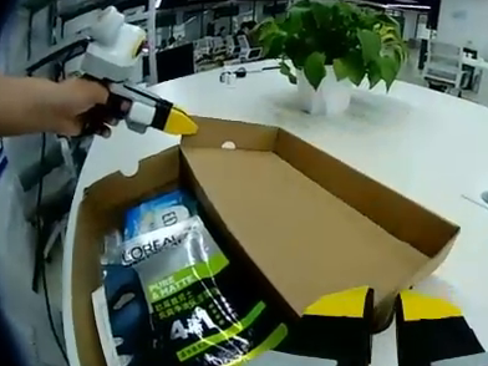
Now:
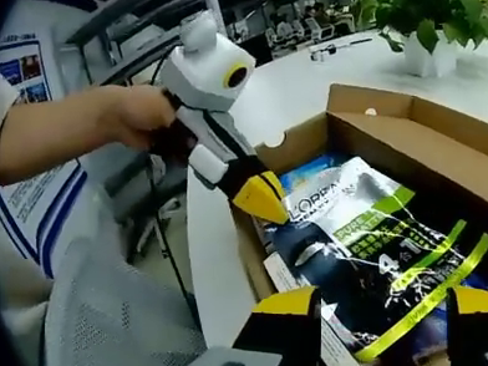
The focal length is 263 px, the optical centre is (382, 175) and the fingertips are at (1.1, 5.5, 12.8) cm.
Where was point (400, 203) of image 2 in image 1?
[210, 271]
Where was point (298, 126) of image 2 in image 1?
[152, 157]
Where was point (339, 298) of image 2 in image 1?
[135, 351]
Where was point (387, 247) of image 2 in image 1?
[185, 313]
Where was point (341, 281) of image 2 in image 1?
[139, 337]
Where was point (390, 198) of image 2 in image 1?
[204, 263]
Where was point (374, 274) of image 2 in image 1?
[165, 338]
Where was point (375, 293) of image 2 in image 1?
[162, 356]
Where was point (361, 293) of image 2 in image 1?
[151, 353]
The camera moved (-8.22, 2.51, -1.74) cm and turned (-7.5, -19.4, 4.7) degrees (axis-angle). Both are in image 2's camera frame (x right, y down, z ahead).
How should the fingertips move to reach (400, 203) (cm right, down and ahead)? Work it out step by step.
In image 1: (210, 271)
Lens distortion: too large to triangulate
Depth ≈ 21.1 cm
Right of the camera = (x - centre x) × depth / focal length = (400 - 382) × 21.1 / 263 = 1.4 cm
Down from the camera = (y - centre y) × depth / focal length = (203 - 175) × 21.1 / 263 = 2.2 cm
Offset = (right, down, depth) - fingertips = (1.4, 2.2, 21.1) - (1.1, 5.5, 12.8) = (0.3, -3.3, 8.3) cm
Would the fingertips close on that exact spot? no
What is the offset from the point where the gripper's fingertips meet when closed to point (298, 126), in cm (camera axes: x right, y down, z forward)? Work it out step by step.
In image 1: (152, 157)
Lens distortion: too large to triangulate
Depth ≈ 31.2 cm
Right of the camera ≈ -10.5 cm
Down from the camera ≈ -6.1 cm
Offset = (right, down, depth) - fingertips = (-10.5, -6.1, 31.2) - (1.1, 5.5, 12.8) = (-11.6, -11.6, 18.4) cm
Would the fingertips close on that exact spot? no
